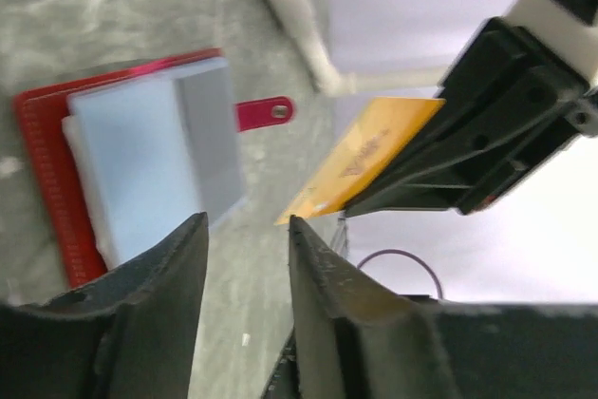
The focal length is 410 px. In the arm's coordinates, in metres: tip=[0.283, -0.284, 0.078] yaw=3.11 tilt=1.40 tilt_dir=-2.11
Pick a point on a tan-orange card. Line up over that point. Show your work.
Tan-orange card: at (387, 123)
Going straight down, the gripper lands at: (123, 221)
Error right in the picture ~ 0.045 m
Error up in the picture ~ 0.044 m
Picture right, in the arm's axes = (cos(yaw), sin(yaw)) = (cos(3.11), sin(3.11)) = (-1.000, 0.032)
Picture up, in the arm's axes = (-sin(yaw), cos(yaw)) = (-0.032, -1.000)
Move = error right * picture right + error up * picture up = 0.045 * (-1.000, 0.032) + 0.044 * (-0.032, -1.000) = (-0.046, -0.043) m
Goal = tip + move = (0.283, -0.284) + (-0.046, -0.043) = (0.237, -0.327) m
Length of the move = sqrt((-0.046)**2 + (-0.043)**2) = 0.063 m
Lined up already (within 0.02 m)? 0.063 >= 0.02, so no
